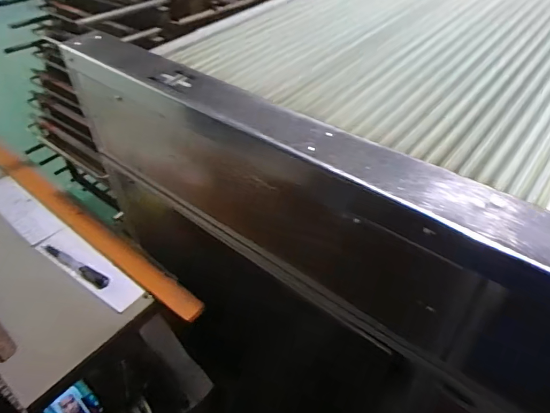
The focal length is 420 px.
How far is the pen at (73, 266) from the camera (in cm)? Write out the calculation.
Opposite edges: (45, 245), (107, 286)
Real span across the view ≈ 10.8 cm
Apparent span = √((107 - 45)² + (286 - 245)²) = 74 px
Depth = focal length · real span / apparent span = 420 · 10.8 / 74 = 61.3 cm
